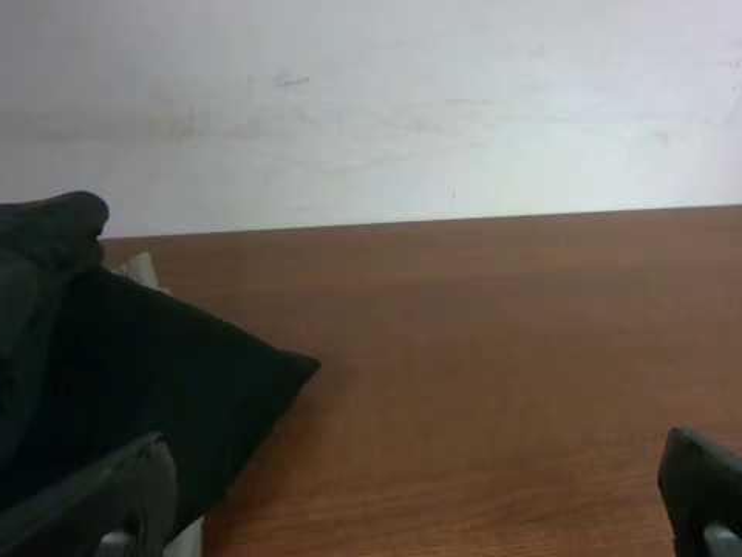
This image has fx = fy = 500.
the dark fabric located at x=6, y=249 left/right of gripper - left
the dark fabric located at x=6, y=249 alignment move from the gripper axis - left: 21.0 cm; down: 2.5 cm
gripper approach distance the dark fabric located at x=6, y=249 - 16.1 cm
